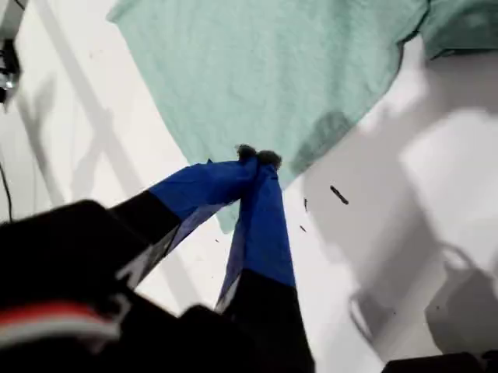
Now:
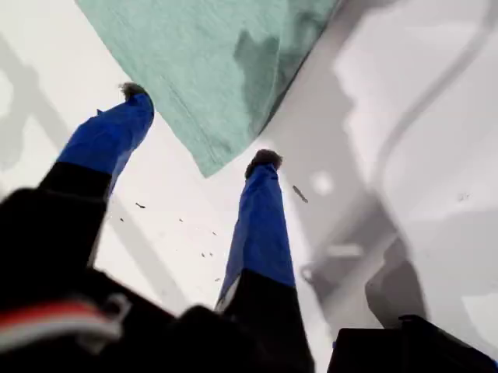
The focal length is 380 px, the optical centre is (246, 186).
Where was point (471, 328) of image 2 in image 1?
out of view
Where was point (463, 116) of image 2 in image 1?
out of view
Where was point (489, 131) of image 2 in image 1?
out of view
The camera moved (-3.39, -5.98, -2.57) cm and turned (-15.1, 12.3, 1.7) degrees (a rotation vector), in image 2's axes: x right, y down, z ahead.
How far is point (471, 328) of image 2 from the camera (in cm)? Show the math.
In image 1: out of view, so can't triangulate
Estimated depth ~ 26.8 cm
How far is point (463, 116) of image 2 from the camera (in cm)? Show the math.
In image 1: out of view, so can't triangulate
Estimated depth ~ 22.6 cm
